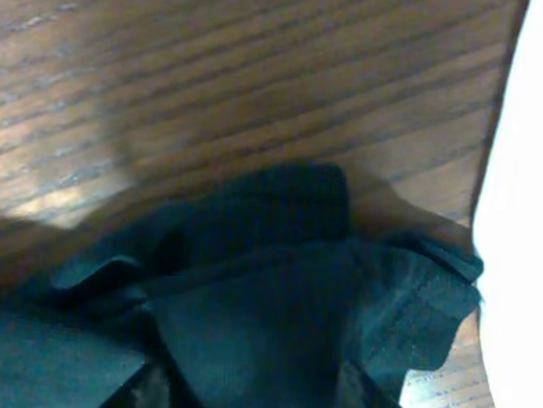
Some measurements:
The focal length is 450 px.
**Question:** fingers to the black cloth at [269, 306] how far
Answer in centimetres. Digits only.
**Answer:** 2

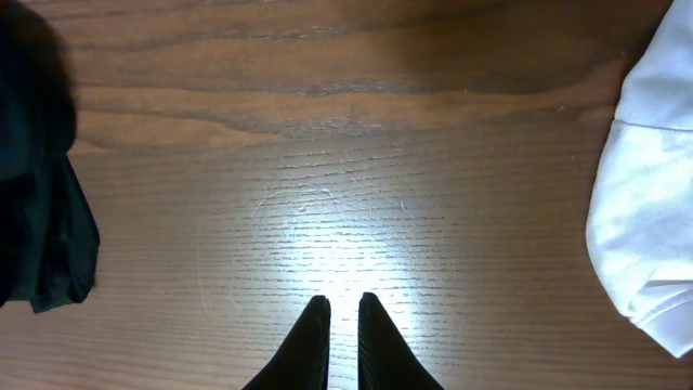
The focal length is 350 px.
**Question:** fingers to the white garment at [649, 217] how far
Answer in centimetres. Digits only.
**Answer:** 15

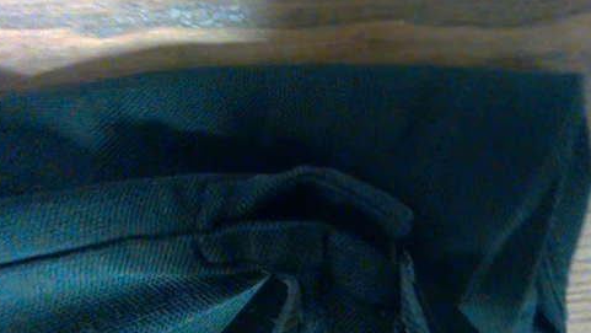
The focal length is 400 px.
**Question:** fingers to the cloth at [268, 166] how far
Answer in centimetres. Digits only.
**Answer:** 3

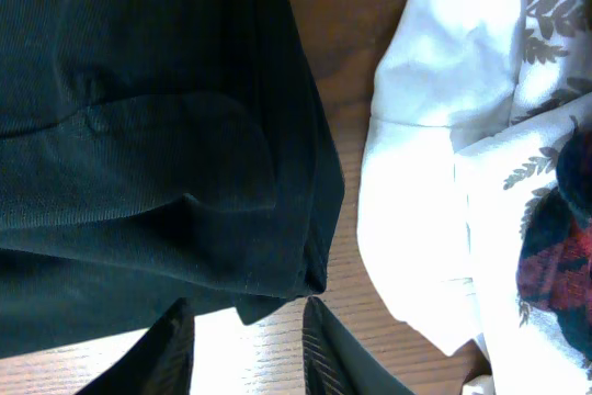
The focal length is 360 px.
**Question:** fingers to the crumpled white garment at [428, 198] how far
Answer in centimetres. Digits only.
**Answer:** 9

